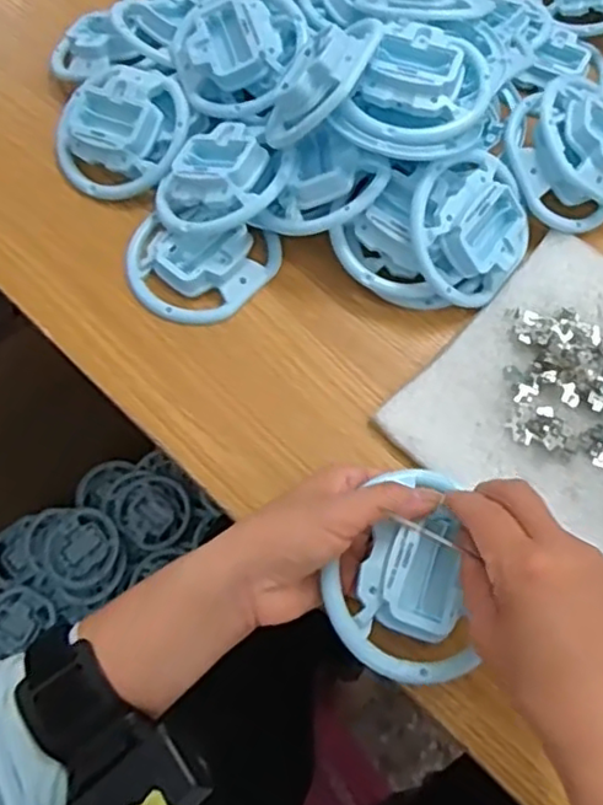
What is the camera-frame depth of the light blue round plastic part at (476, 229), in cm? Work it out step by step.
Opposite edges: (475, 151), (475, 309)
True size across the line of sight ≈ 10.5 cm
Size in the image = 309 - 151 = 158 px
Focal length ≈ 720 px
Depth = focal length × true size / size in the image = 720 × 10.5 / 158 = 47.8 cm
